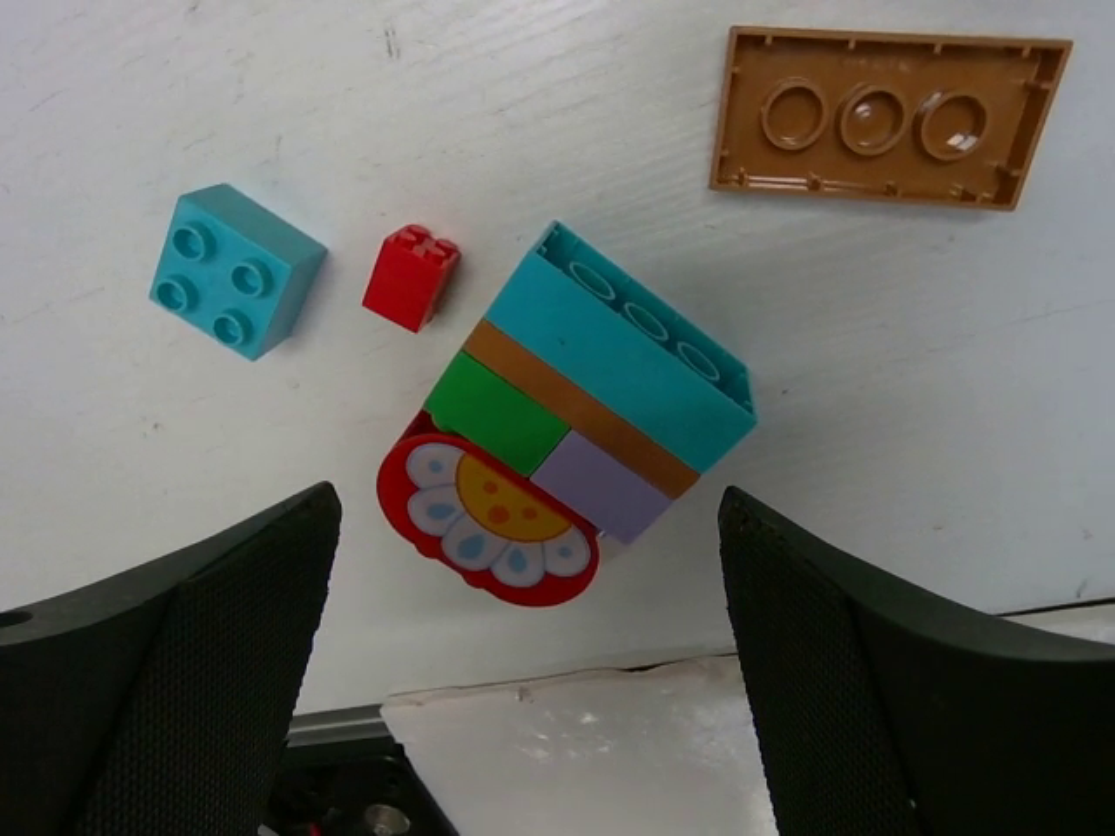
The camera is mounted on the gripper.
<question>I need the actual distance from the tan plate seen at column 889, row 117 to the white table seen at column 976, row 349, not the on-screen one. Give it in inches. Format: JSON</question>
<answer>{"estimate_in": 2.5}</answer>
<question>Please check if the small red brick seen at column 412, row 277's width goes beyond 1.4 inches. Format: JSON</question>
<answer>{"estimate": false}</answer>
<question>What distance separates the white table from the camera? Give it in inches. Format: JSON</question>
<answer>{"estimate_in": 6.6}</answer>
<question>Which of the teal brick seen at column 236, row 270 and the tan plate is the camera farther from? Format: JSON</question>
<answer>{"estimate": "teal brick"}</answer>
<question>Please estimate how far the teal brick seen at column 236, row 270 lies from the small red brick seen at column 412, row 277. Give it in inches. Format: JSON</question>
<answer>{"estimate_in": 1.7}</answer>
